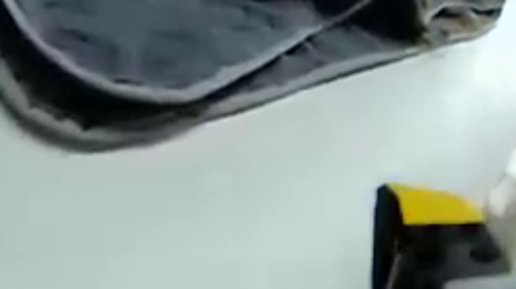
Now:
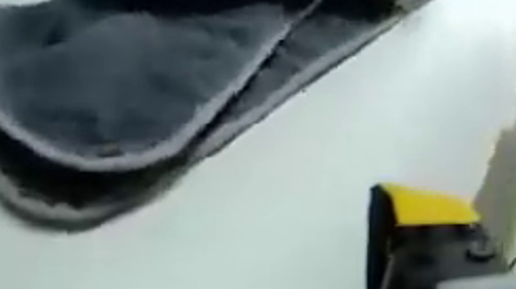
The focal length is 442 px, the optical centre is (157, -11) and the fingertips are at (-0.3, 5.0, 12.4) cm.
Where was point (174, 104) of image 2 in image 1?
[199, 59]
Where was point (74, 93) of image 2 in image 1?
[104, 25]
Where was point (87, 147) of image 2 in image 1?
[106, 72]
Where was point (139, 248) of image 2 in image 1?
[142, 179]
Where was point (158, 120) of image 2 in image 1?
[180, 69]
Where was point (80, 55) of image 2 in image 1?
out of view
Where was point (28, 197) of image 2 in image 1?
[38, 108]
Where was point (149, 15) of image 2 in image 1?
out of view
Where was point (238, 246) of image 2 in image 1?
[239, 202]
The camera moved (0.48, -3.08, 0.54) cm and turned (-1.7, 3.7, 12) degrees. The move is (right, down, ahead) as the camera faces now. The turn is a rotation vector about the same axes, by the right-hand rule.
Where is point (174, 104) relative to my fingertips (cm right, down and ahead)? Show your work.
Same point in image 1: (199, 59)
Lens distortion: small
Without the rotation = (199, 59) rotated by (1.7, -3.7, -12) degrees = (183, 38)
Parallax in y = 38 − 104 = -66 px
Pixels from centre = 38 − (-11) = 49 px
Depth = (focal length × move down − pixels from centre × move ahead) / parallax = (442 × (-3.08) − 49 × 0.54) / (-66) = (-1361.36 − 26.46) / (-66) = -1387.82 / (-66) = 21.0 cm
Right of the camera = (x − centre x) × depth / focal length = (174 − 157) × 21.0 / 442 = 0.8 cm
Down from the camera = (y − centre y) × depth / focal length = (104 − (-11)) × 21.0 / 442 = 5.5 cm
From the fingertips = (right, down, depth) − fingertips = (0.8, 5.5, 21.0) − (-0.3, 5.0, 12.4) = (1.1, 0.5, 8.6) cm
Between the fingers? no
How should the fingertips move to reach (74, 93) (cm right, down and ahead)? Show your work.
Same point in image 1: (104, 25)
Lens distortion: small
Without the rotation = (104, 25) rotated by (1.7, -3.7, -12) degrees = (83, 25)
Parallax in y = 25 − 93 = -68 px
Pixels from centre = 25 − (-11) = 36 px
Depth = (focal length × move down − pixels from centre × move ahead) / parallax = (442 × (-3.08) − 36 × 0.54) / (-68) = (-1361.36 − 19.44) / (-68) = -1380.8 / (-68) = 20.3 cm
Right of the camera ≈ -4.0 cm
Down from the camera ≈ 4.9 cm
From the fingertips = (right, down, depth) − fingertips = (-4.0, 4.9, 20.3) − (-0.3, 5.0, 12.4) = (-3.7, -0.1, 7.9) cm
Between the fingers? no
